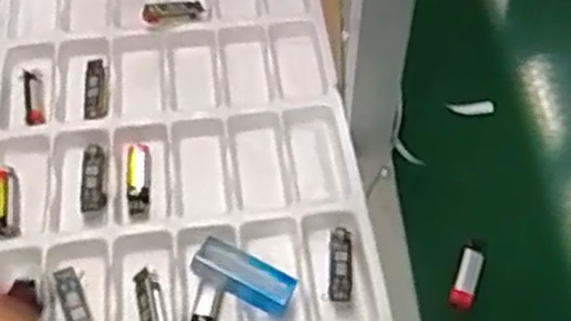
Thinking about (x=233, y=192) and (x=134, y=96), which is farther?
(x=134, y=96)

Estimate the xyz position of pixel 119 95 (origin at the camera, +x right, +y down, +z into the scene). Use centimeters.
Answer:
(-15.4, -6.1, 76.0)

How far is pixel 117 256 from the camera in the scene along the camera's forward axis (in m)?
0.640

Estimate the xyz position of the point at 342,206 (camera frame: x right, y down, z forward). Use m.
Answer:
(0.047, 0.038, 0.661)

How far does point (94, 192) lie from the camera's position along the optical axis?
2.214 ft

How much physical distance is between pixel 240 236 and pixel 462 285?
0.181 meters

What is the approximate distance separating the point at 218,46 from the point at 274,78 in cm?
6.9

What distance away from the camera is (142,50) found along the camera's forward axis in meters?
0.786

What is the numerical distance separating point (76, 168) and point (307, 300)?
0.229 m

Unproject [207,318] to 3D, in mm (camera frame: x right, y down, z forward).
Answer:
(-57, 117, 614)

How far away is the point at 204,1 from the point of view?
2.711ft

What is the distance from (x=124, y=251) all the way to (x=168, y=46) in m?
0.232

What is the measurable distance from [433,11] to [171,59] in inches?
10.66

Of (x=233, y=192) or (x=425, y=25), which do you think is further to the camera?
(x=425, y=25)

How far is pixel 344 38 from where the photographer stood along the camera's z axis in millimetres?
807

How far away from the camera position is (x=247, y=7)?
32.23 inches

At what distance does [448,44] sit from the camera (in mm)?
802

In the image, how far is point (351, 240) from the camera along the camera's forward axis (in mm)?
655

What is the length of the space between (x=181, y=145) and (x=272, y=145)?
8.4cm

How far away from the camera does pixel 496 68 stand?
77.6cm
